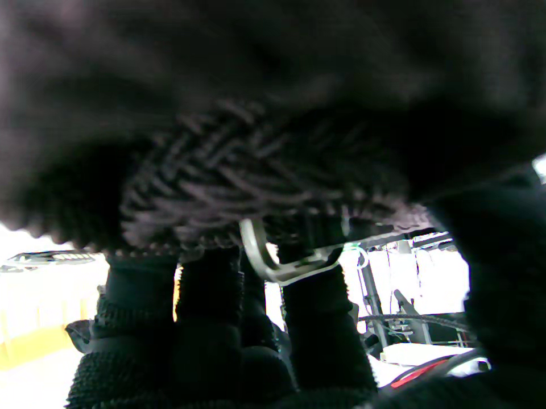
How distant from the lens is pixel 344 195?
2.30 inches

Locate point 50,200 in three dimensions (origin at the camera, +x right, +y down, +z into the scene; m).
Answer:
(-0.042, -0.001, 0.056)

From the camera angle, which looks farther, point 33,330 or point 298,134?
point 33,330

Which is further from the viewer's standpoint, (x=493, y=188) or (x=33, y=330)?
(x=33, y=330)

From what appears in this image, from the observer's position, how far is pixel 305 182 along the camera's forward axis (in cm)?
5.7

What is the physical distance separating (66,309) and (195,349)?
0.718 m

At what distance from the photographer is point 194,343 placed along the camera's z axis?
93 millimetres

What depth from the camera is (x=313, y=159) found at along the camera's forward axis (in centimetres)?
5.7

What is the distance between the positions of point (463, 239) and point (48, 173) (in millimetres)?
80

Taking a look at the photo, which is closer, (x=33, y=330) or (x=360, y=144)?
(x=360, y=144)

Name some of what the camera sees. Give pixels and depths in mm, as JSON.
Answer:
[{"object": "black woven belt", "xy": [263, 188], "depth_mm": 58}]

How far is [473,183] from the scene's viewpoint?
62 mm

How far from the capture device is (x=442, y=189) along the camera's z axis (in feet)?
0.205

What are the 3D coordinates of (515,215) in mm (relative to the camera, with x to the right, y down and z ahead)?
(44, 2, 59)

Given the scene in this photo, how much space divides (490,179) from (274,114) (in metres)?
0.043

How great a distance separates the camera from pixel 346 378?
0.309 feet

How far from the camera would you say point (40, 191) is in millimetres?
54
